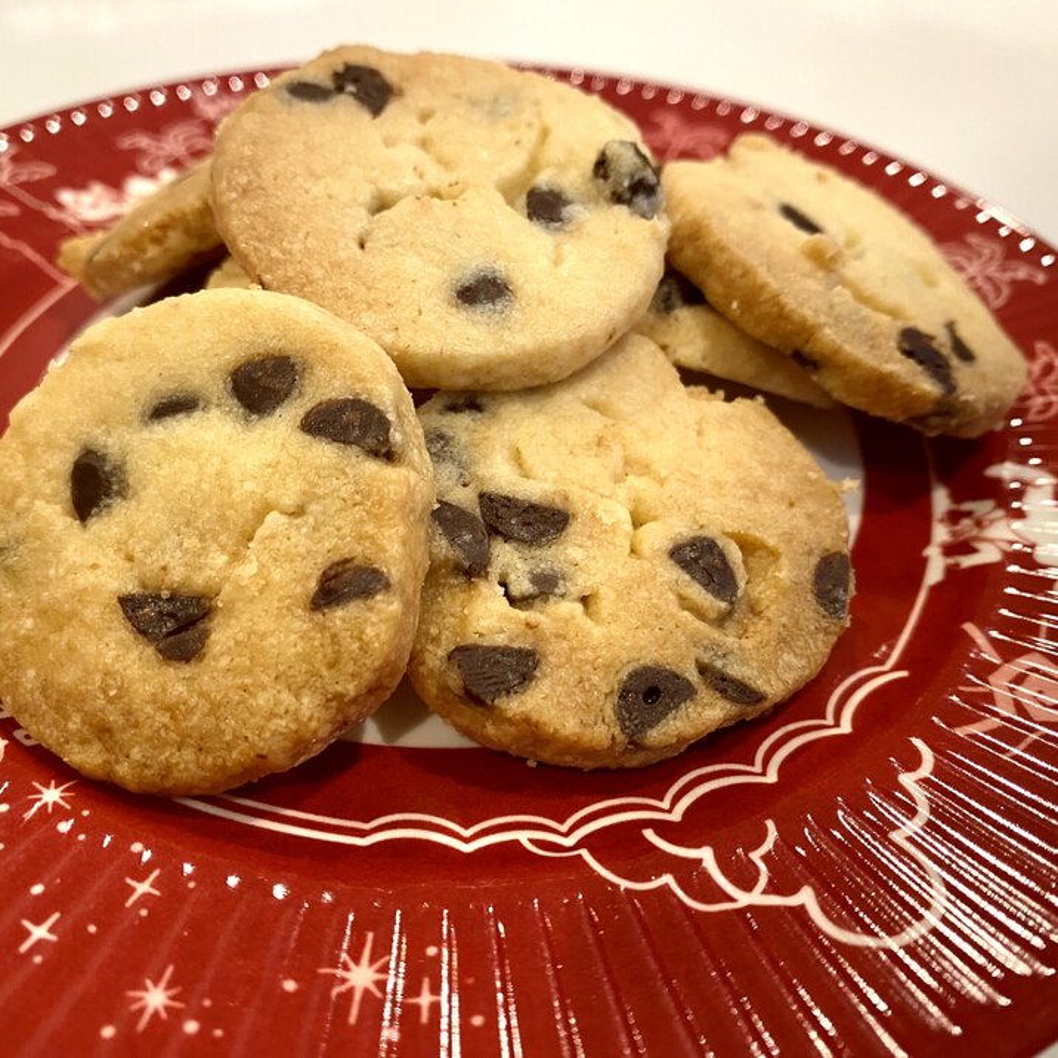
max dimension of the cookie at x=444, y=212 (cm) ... 5.7
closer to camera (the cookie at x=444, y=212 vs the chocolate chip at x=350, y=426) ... chocolate chip
